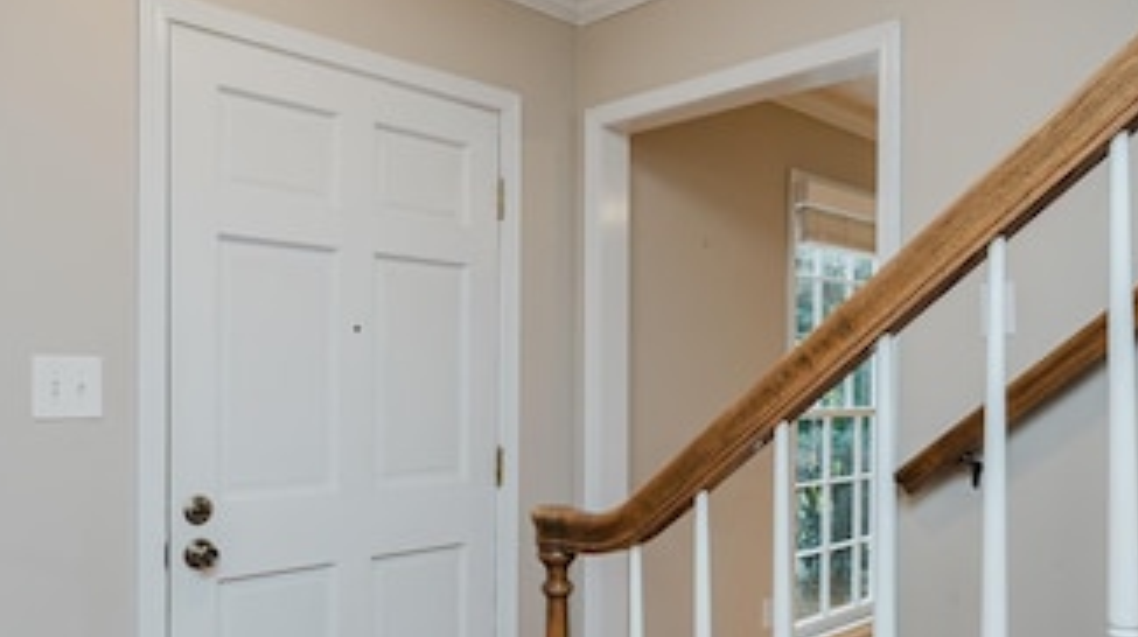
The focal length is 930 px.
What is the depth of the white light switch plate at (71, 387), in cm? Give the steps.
Edge pixels: (30, 387), (102, 387)
True span ~ 14.3 cm
Span in the image = 102 - 30 = 72 px
Depth = focal length * true span / span in the image = 930 * 14.3 / 72 = 184.7 cm
